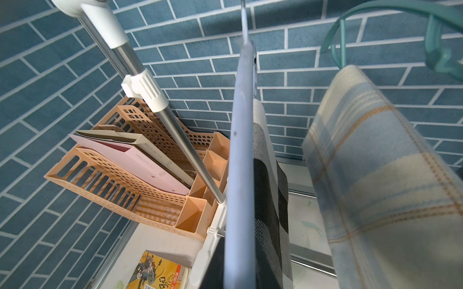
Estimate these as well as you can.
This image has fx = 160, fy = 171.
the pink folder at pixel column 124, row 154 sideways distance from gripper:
23 centimetres to the left.
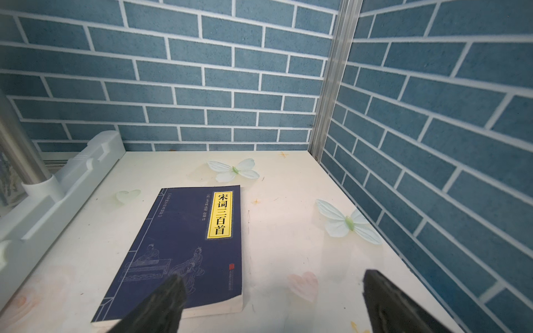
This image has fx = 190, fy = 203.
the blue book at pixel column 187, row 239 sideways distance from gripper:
11 centimetres to the left.
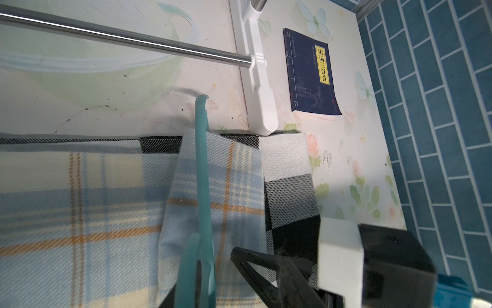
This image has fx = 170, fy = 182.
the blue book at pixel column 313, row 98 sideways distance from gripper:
16 centimetres to the right.
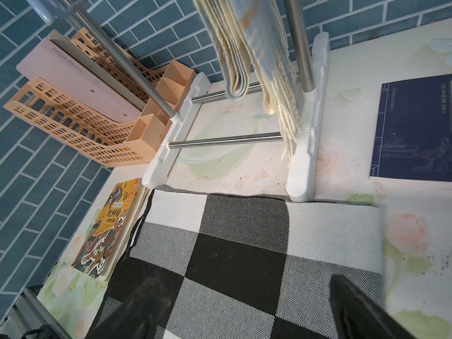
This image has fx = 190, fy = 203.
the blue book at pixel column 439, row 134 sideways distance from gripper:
28 centimetres to the right.
